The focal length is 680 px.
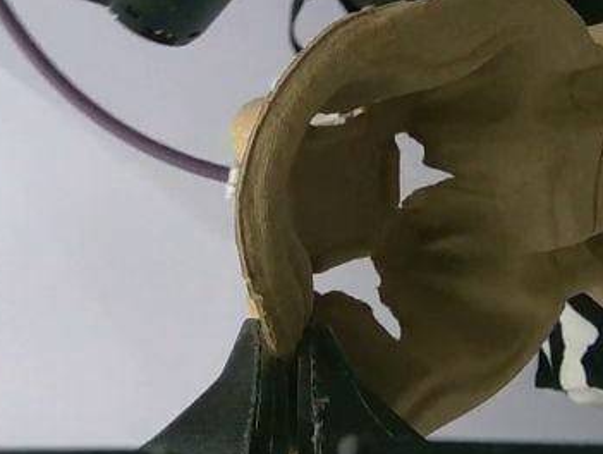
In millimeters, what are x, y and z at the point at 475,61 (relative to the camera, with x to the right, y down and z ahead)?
(36, -34, 139)

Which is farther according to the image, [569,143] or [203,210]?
[203,210]

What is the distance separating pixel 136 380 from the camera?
768 mm

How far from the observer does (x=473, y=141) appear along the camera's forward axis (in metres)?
0.16

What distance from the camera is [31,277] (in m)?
0.79

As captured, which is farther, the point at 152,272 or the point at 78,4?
the point at 78,4

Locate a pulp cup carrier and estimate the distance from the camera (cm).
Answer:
(511, 174), 16.0 cm

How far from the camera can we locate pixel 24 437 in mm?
762

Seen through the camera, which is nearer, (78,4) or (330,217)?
(330,217)

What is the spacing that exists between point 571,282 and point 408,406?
58mm

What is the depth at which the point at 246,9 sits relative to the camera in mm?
850

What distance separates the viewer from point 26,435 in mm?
762

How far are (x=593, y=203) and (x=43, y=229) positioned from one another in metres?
0.74

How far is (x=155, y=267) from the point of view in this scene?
78.8 cm

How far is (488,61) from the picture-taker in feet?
0.48

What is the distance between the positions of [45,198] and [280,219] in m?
0.75

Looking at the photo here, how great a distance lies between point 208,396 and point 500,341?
92 mm

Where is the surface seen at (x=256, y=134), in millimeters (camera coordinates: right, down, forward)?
(-7, -15, 114)
